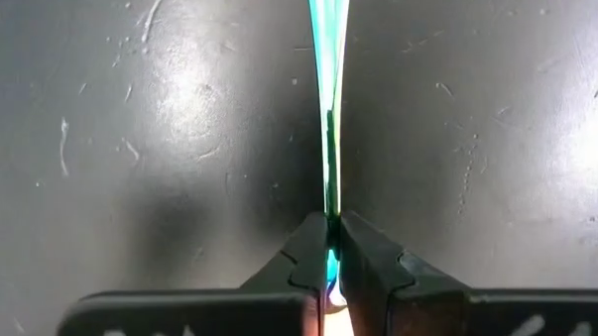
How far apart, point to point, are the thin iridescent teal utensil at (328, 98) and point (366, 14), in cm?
Roughly 2.4 cm.
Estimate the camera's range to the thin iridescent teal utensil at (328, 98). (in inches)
Roughly 3.7 in.
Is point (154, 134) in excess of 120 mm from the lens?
No.
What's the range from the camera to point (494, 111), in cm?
Roughly 9.1 cm.
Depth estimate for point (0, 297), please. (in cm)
Roughly 9.9 cm.
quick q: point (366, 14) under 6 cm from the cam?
No.
